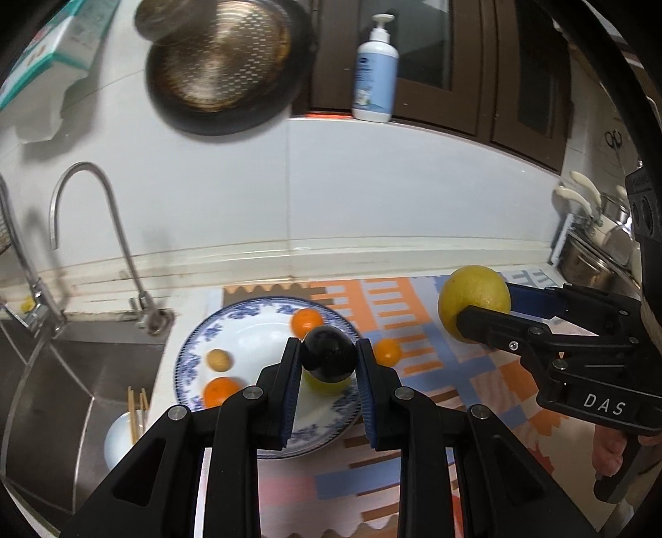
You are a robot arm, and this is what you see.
[request] Tell me the distance from the camera to pixel x=377, y=373.
[a] 14 centimeters
[b] 9 centimeters
[reply] [b]
[request] How far is pixel x=474, y=315 from me, looking through this camera?
[a] 17 centimeters
[b] 12 centimeters
[reply] [b]
[request] Find the difference in distance from the camera, pixel x=142, y=281 versus pixel x=284, y=391.
[a] 16 centimeters
[b] 28 centimeters
[reply] [b]
[request] Depth of pixel x=428, y=223 from the viewer?
[a] 42 centimeters
[b] 58 centimeters
[c] 114 centimeters
[d] 81 centimeters
[reply] [a]
[request] Depth of pixel x=390, y=319 from the viewer?
[a] 34 centimeters
[b] 51 centimeters
[c] 77 centimeters
[d] 116 centimeters
[reply] [a]
[request] From the camera, how far is pixel x=483, y=181?
[a] 38 centimeters
[b] 75 centimeters
[reply] [a]
